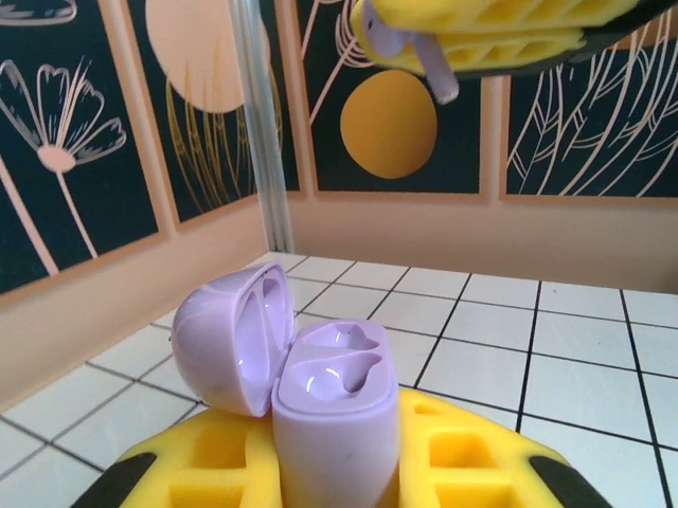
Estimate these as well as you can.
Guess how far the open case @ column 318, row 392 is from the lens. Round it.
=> 7 cm.
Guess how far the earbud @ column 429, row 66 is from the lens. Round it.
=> 10 cm.
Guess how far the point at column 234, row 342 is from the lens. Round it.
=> 6 cm.
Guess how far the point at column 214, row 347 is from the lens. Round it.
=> 6 cm.
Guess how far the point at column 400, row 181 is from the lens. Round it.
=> 74 cm.
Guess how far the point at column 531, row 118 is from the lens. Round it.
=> 61 cm.
